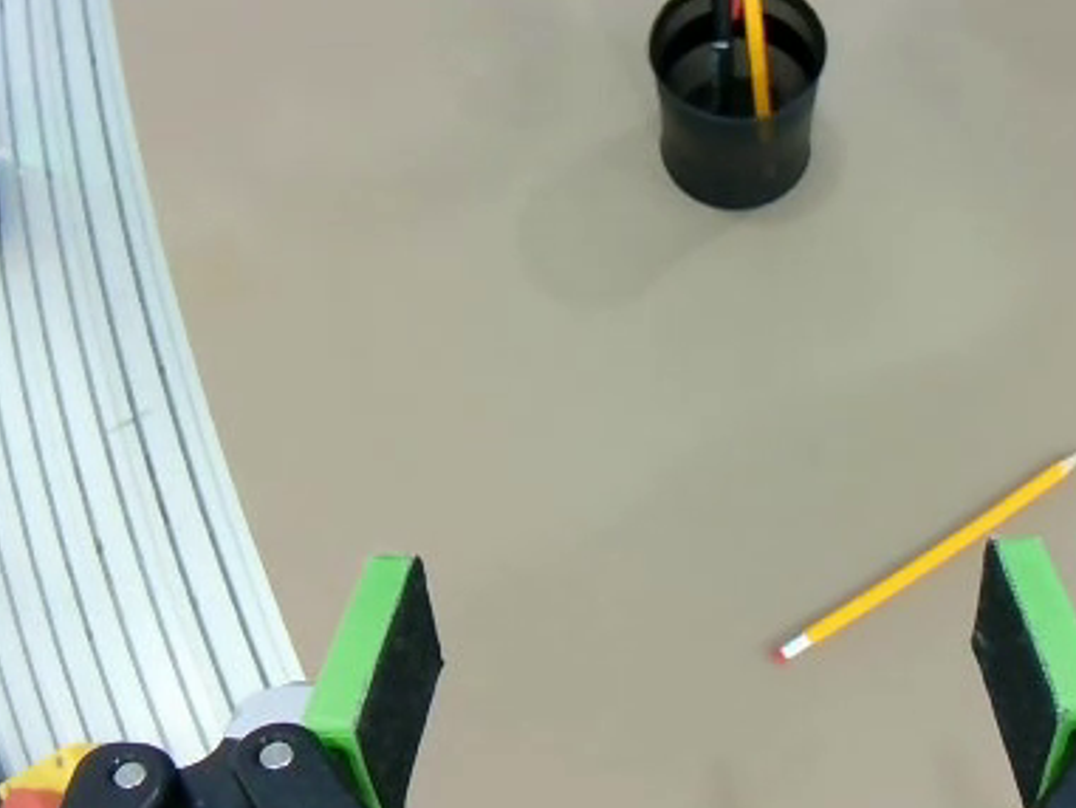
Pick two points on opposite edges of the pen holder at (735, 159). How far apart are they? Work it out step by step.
Physical span ≈ 9.7 cm
Opposite edges: (738, 21), (738, 207)
Span in pixels = 207 - 21 = 186 px
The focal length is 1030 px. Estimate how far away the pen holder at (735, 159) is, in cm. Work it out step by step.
Depth = focal length · physical span / span in pixels = 1030 · 9.7 / 186 = 53.7 cm
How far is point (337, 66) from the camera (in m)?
0.585
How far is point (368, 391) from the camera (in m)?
0.516
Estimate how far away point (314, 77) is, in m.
0.582
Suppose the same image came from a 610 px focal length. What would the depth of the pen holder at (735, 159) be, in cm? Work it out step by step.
Depth = focal length · physical span / span in pixels = 610 · 9.7 / 186 = 31.8 cm
